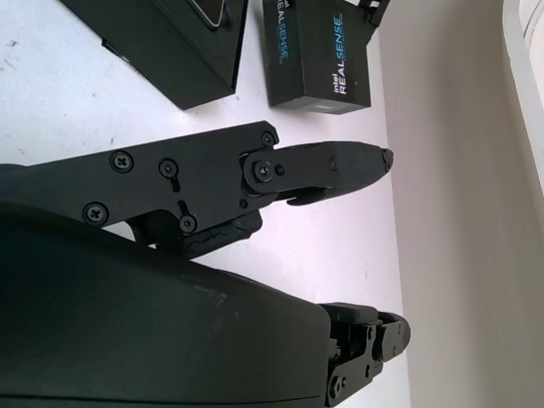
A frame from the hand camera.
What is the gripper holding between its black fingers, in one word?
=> Nothing
closer one? the point at (45, 89) / the point at (438, 282)
=> The point at (45, 89) sits closer.
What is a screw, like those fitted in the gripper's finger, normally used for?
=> Fastening parts together
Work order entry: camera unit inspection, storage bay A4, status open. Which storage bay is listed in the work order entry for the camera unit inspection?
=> Bay A4
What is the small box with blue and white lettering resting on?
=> The small box is resting on a white surface.
